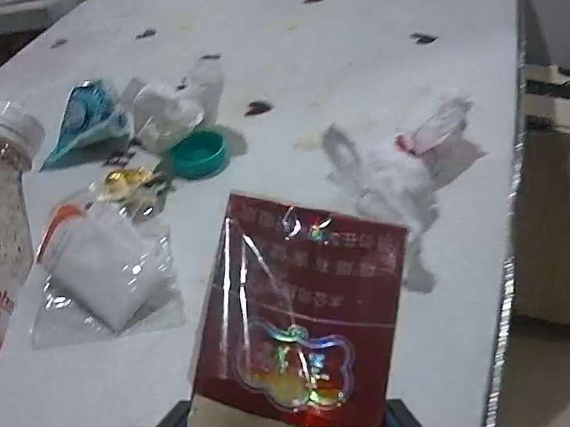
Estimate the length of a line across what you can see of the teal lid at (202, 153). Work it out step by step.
Real size ≈ 4.9 cm
Endpoints: (172, 159), (226, 149)
Size in pixels = √((226 − 172)² + (159 − 149)²) = 55 px
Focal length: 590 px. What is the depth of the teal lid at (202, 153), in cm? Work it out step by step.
Depth = focal length × real size / size in pixels = 590 × 4.9 / 55 = 52.6 cm
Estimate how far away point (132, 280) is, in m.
0.39
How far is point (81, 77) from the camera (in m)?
0.67
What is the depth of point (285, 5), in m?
0.74
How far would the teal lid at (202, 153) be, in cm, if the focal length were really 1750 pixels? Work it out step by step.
Depth = focal length × real size / size in pixels = 1750 × 4.9 / 55 = 155.9 cm
